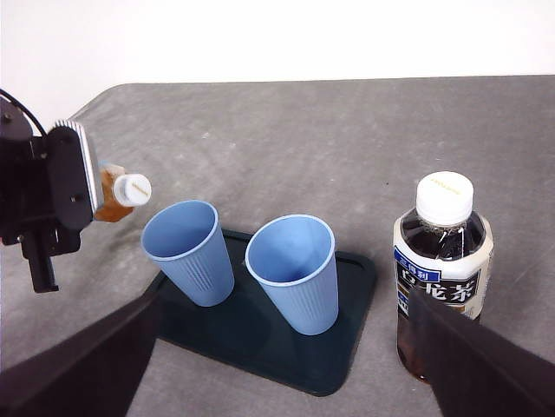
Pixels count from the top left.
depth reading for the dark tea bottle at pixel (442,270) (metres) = 0.24
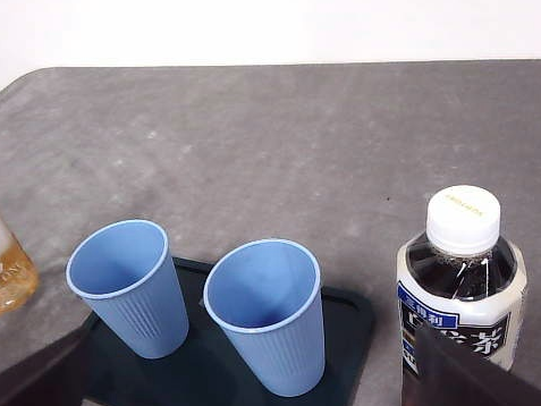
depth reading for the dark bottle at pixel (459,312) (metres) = 0.24
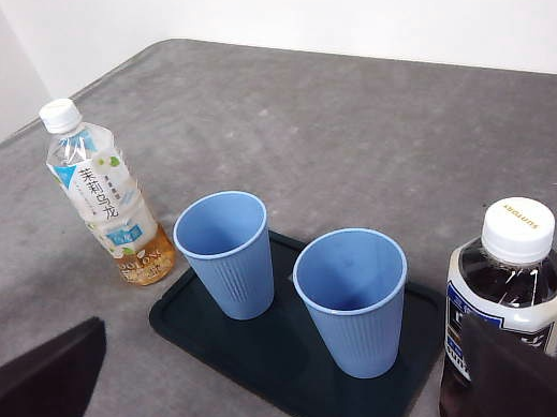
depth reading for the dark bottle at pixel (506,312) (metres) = 0.24
